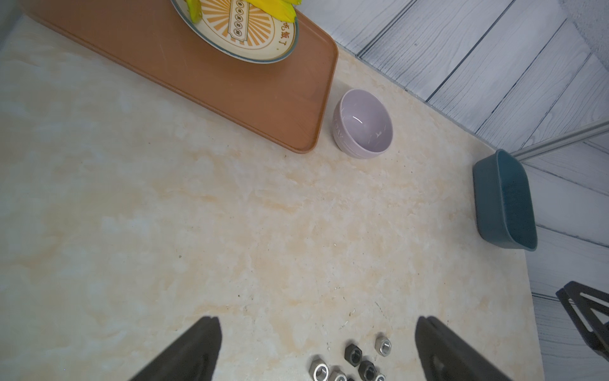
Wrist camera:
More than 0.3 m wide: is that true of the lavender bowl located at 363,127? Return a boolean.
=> False
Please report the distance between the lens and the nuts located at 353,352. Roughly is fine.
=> 0.32 m.
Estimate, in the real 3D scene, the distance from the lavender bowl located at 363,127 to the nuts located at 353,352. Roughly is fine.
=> 0.36 m.
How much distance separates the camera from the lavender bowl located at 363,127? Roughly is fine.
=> 0.40 m.
